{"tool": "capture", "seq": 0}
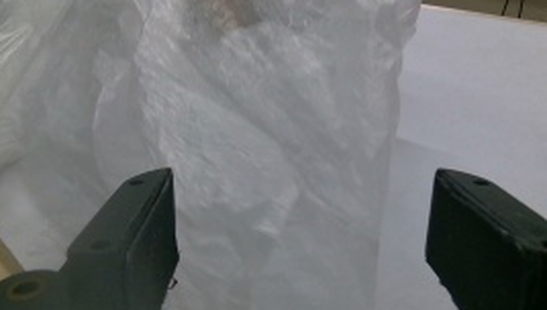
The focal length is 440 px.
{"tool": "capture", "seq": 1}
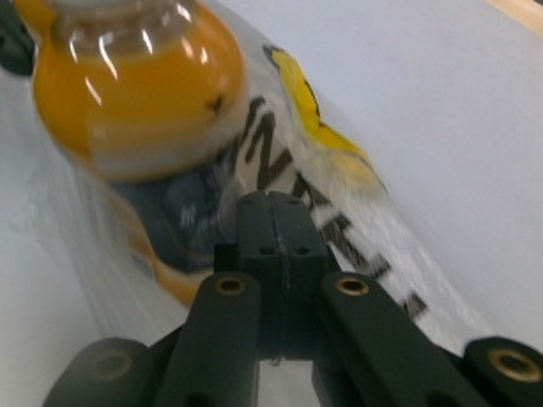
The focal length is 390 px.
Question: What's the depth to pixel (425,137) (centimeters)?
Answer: 25.9

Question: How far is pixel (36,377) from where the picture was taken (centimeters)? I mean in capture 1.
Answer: 17.0

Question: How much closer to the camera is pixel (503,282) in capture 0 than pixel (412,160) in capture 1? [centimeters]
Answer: 17.4

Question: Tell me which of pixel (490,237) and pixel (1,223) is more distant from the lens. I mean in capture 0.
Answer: pixel (1,223)

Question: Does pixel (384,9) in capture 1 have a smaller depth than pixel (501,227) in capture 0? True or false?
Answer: false

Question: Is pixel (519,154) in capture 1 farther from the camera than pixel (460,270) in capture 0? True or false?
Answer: true

